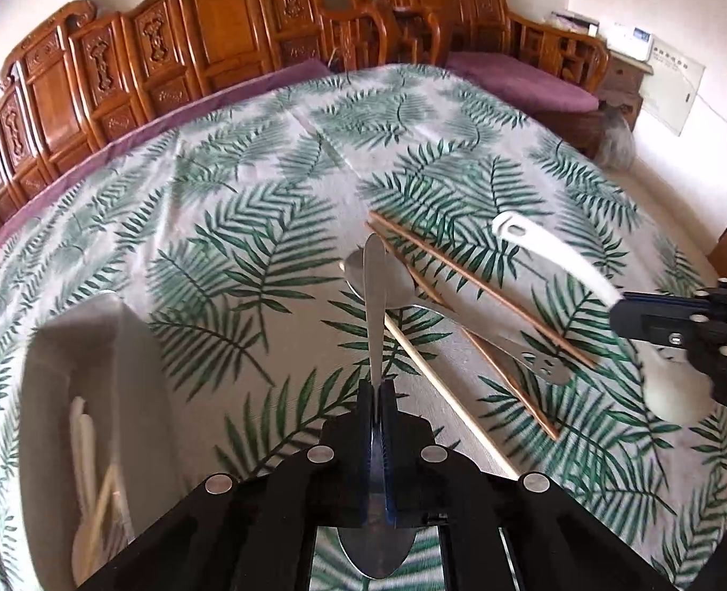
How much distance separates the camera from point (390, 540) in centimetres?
9.9

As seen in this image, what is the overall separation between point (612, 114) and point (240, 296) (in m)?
1.677

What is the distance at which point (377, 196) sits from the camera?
11.12 inches

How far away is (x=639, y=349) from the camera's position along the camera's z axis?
0.178 metres

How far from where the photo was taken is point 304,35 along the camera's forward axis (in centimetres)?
86.5

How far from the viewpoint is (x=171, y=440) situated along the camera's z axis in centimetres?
16.8

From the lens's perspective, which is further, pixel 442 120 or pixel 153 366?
pixel 442 120

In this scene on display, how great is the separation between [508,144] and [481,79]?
55.6cm

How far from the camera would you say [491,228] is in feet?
0.832

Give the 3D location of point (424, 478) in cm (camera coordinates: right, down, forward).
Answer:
(1.5, 4.5, 7.1)

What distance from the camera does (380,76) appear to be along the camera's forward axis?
0.494m

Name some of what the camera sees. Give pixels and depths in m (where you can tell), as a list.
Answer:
- steel spoon [375, 286]
- grey tray [83, 371]
- cloth [248, 244]: 0.260 m
- wall panel [669, 84]
- white spoon [552, 249]: 0.133 m

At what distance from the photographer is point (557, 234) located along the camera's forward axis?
0.811 ft

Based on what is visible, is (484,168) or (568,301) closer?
(568,301)

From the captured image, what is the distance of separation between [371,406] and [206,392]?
0.135 meters

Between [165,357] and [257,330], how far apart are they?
0.247 feet

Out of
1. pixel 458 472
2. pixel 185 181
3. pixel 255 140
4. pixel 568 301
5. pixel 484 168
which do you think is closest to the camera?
pixel 458 472

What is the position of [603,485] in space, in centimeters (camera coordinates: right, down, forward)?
(14.3, 11.2, 13.1)
